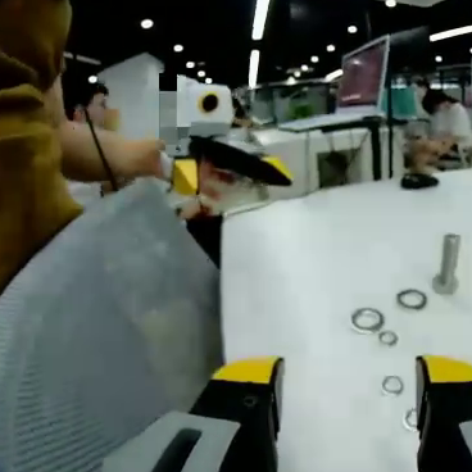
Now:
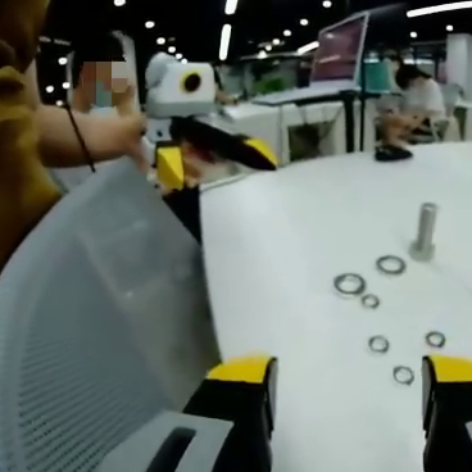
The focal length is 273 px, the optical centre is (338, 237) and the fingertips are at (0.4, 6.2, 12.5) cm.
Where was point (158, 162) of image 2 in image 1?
[175, 175]
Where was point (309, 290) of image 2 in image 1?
[327, 324]
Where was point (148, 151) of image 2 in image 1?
[167, 167]
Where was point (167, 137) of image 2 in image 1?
[185, 153]
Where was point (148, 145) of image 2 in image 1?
[166, 160]
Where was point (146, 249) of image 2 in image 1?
[165, 273]
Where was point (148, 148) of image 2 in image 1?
[166, 163]
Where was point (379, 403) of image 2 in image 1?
[388, 444]
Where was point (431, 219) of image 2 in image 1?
[454, 251]
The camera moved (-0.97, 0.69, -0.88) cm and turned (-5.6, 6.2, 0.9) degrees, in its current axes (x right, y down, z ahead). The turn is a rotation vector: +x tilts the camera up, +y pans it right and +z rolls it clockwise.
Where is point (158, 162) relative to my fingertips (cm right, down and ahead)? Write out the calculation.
In image 1: (175, 175)
Lens distortion: too large to triangulate
Estimated depth ≈ 20.2 cm
Right of the camera ≈ -16.4 cm
Down from the camera ≈ -6.9 cm
From the fingertips = (right, down, depth) − fingertips = (-16.4, -6.9, 20.2) − (0.4, 6.2, 12.5) = (-16.8, -13.1, 7.7) cm
Would closing now pinch that exact spot? no
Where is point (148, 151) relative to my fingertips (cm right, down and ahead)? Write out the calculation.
In image 1: (167, 167)
Lens distortion: too large to triangulate
Estimated depth ≈ 21.1 cm
Right of the camera ≈ -18.7 cm
Down from the camera ≈ -8.4 cm
From the fingertips = (right, down, depth) − fingertips = (-18.7, -8.4, 21.1) − (0.4, 6.2, 12.5) = (-19.1, -14.6, 8.6) cm
Would closing now pinch that exact spot? no
